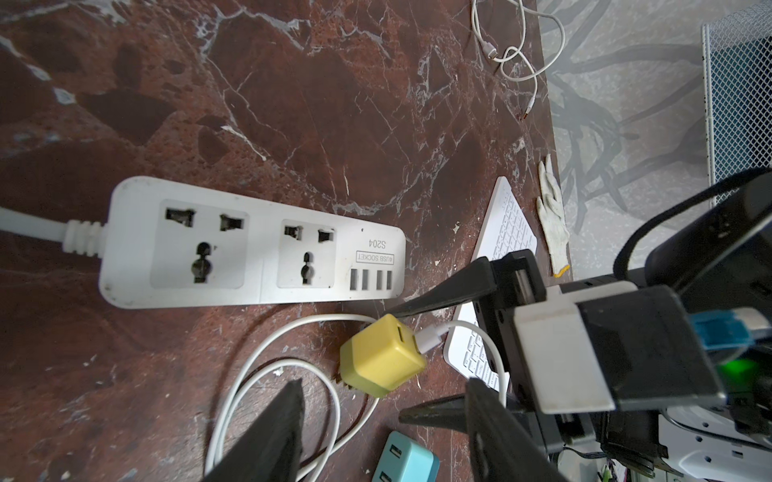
Is the power strip near 199,246 within 20 cm of the gripper's fingertips, taking the shortest straight path?

yep

Direction check: does moving the power strip near 199,246 to the yellow charger near 382,358 mean going left or right in the image?

right

The power strip near 199,246 remains still. In the picture, must the yellow charger near 382,358 travel down or up to get to it?

up

